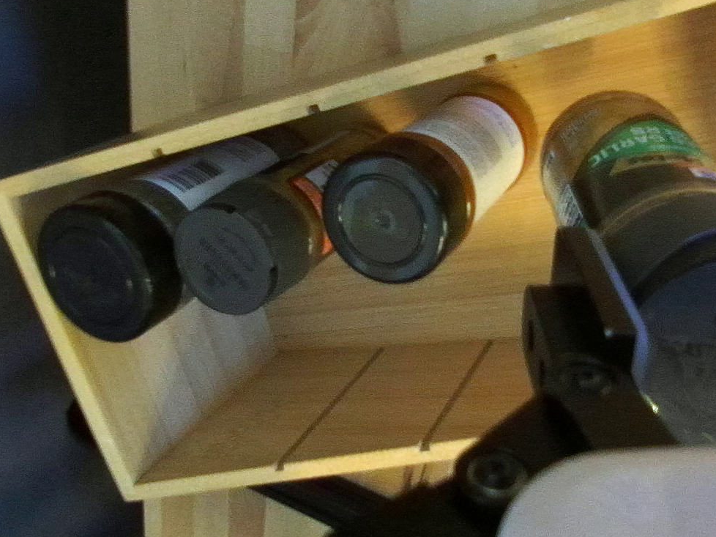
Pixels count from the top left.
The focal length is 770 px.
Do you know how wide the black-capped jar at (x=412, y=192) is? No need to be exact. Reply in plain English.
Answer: Width-wise, the black-capped jar at (x=412, y=192) comes in at 4 cm.
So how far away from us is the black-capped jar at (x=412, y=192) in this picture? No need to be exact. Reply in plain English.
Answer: The range from the camera to the black-capped jar at (x=412, y=192) is 23 cm.
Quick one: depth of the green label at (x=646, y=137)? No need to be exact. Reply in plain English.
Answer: Measured from the camera, the green label at (x=646, y=137) is 20 cm away.
